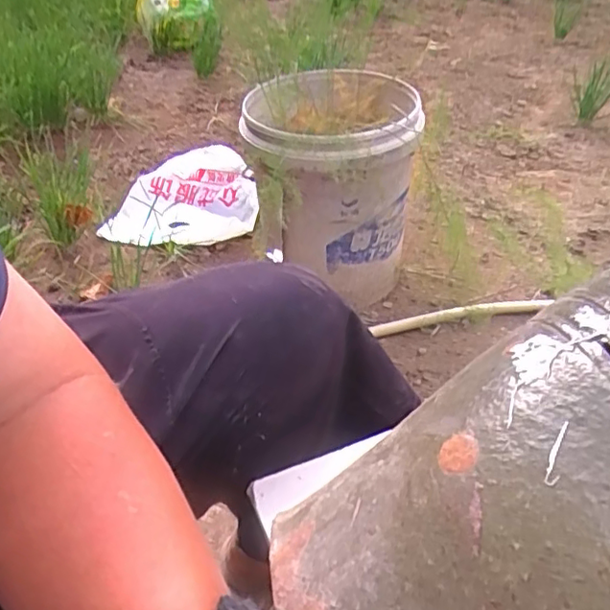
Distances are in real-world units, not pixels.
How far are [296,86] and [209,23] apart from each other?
1.478 m

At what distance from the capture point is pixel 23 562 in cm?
23.4

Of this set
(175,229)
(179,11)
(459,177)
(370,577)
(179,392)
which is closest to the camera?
(370,577)

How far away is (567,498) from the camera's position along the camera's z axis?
0.648 ft

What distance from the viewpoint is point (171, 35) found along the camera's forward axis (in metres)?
2.300

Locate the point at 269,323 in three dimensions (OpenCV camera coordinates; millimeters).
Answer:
(-24, 13, 411)

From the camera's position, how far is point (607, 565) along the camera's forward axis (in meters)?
0.184

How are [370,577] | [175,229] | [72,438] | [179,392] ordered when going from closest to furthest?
[370,577]
[72,438]
[179,392]
[175,229]

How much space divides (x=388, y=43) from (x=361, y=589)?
250.2 cm

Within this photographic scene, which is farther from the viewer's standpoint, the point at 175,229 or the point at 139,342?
the point at 175,229

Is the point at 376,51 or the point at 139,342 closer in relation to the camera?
the point at 139,342

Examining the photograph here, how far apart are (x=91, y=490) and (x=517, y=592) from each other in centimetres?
16.2

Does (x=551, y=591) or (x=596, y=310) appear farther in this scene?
(x=596, y=310)

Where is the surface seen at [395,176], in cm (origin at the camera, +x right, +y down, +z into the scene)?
(14.7, -20.8, 97.3)

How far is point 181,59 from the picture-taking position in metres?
2.229

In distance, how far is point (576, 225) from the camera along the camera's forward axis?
131.9 cm

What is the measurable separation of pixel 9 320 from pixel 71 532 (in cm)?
9.0

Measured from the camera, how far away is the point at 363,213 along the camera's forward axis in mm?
980

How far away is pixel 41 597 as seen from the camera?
9.01 inches

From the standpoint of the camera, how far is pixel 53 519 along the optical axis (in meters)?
0.235

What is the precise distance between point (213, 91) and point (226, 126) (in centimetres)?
31.1

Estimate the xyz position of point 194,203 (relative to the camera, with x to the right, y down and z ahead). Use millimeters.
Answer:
(-263, -240, 1422)

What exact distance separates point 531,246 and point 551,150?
0.426m
